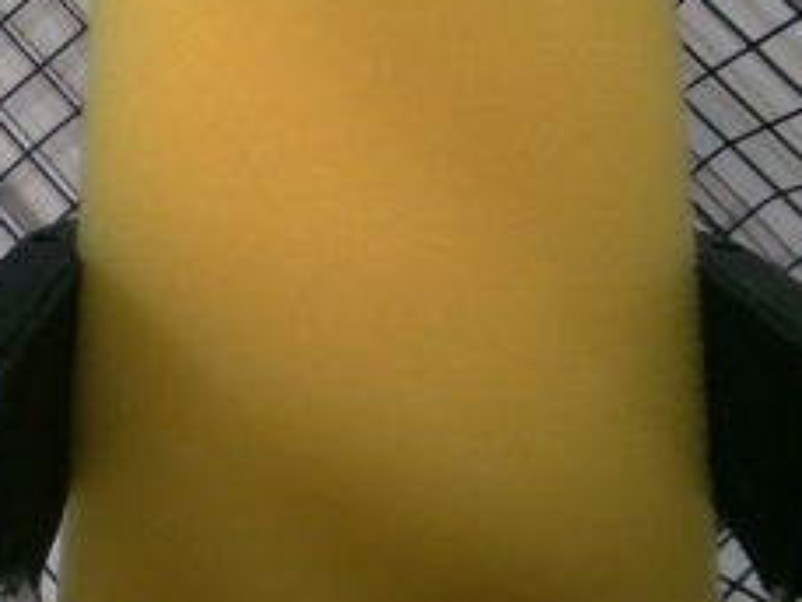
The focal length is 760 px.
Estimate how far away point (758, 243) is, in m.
0.149
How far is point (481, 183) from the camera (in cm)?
7.9
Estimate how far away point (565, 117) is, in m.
0.080
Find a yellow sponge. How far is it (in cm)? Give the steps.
Position in the image: (379, 243)
Endpoints: (82, 253), (691, 253)
Size in the image = 691 - 82 = 609 px
Physical size: about 6.4 cm
Depth = focal length * physical size / size in the image = 760 * 6.4 / 609 = 8.0 cm
